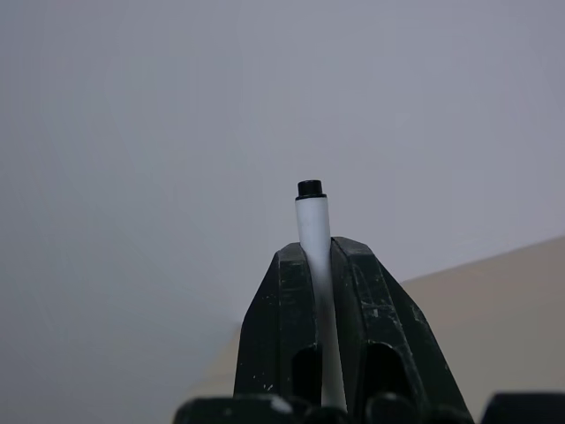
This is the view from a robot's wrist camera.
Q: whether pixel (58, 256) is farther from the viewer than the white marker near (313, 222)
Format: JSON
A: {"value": true}
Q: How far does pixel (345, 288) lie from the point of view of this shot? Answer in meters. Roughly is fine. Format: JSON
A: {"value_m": 0.07}
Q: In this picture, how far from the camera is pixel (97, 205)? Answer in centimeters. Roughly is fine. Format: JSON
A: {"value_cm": 80}
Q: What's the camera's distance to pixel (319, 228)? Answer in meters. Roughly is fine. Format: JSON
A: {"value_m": 0.09}
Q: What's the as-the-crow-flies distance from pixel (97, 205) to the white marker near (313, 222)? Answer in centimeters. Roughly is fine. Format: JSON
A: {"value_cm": 83}
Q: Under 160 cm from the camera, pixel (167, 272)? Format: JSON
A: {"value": true}
